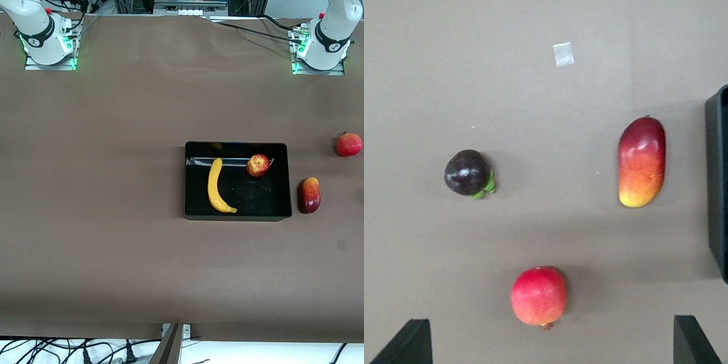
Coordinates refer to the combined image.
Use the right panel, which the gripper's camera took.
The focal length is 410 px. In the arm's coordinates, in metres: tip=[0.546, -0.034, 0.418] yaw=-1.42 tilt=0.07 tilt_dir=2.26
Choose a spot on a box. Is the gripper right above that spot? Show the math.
Box: pixel (714, 182)
Spot straight below the gripper: (591, 178)
Error right in the image ≈ 0.160 m
Error up in the image ≈ -0.001 m
Image right, in the arm's axes = (cos(yaw), sin(yaw)) = (cos(-1.42), sin(-1.42)) = (0.150, -0.989)
Image up, in the arm's axes = (-sin(yaw), cos(yaw)) = (0.989, 0.150)
Move = error right * image right + error up * image up = 0.160 * (0.150, -0.989) + (-0.001) * (0.989, 0.150) = (0.023, -0.158) m
Goal = tip + move = (0.546, -0.034) + (0.023, -0.158) = (0.569, -0.192) m
Distance to move = sqrt(0.023^2 + (-0.158)^2) = 0.160 m
Lined up (within 0.02 m)? 0.160 >= 0.02, so no
